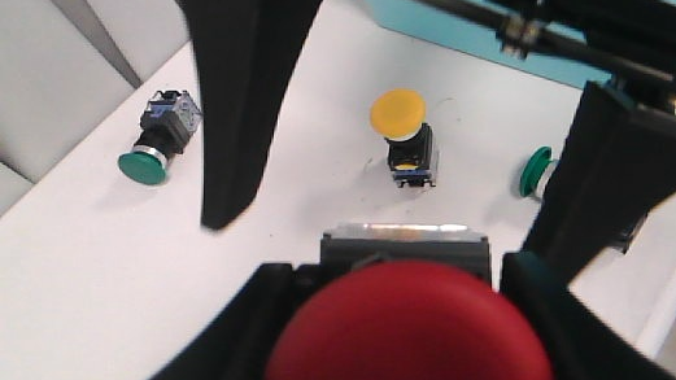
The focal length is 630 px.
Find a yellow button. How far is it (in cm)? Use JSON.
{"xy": [398, 110], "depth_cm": 41.0}
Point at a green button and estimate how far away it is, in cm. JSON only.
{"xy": [136, 165], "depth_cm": 48.6}
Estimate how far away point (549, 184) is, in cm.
16.1
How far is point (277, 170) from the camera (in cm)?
49.6
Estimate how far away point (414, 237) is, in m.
0.108
